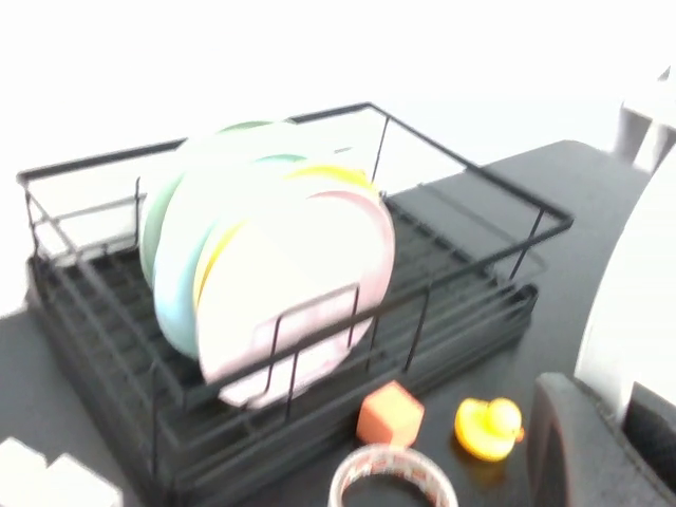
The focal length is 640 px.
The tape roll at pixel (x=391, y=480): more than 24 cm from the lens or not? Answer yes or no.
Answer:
yes
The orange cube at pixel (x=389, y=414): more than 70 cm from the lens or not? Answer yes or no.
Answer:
no
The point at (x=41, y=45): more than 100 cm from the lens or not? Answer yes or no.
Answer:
no
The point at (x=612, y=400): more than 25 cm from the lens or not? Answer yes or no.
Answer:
no
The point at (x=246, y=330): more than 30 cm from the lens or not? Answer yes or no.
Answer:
yes
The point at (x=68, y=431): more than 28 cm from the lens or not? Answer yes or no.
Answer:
yes
